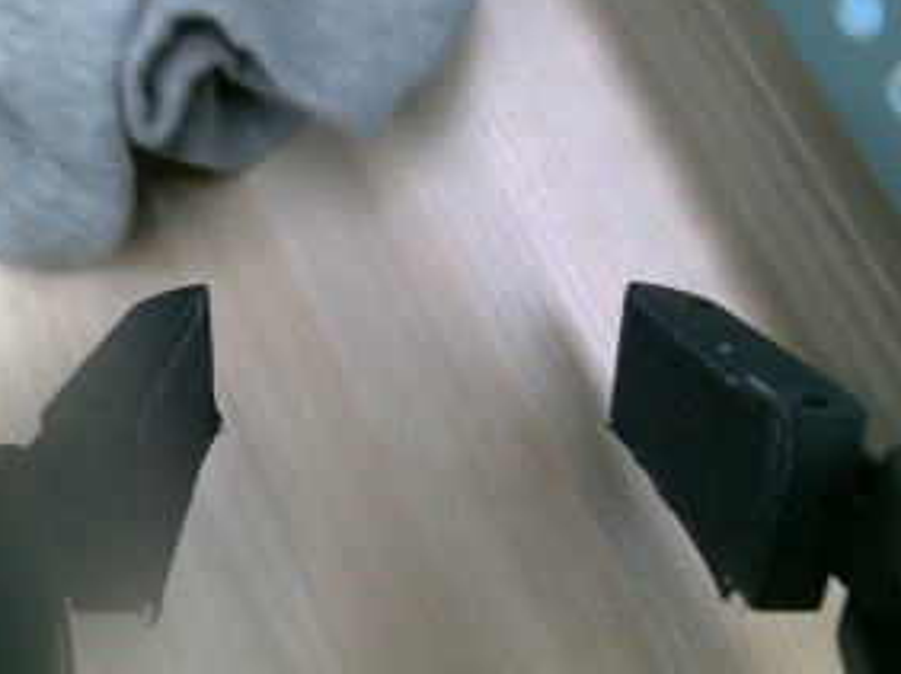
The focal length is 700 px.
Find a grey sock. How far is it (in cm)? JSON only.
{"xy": [305, 11], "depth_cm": 11.8}
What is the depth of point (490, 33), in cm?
13.7
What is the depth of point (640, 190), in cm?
13.0
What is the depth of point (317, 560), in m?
0.132
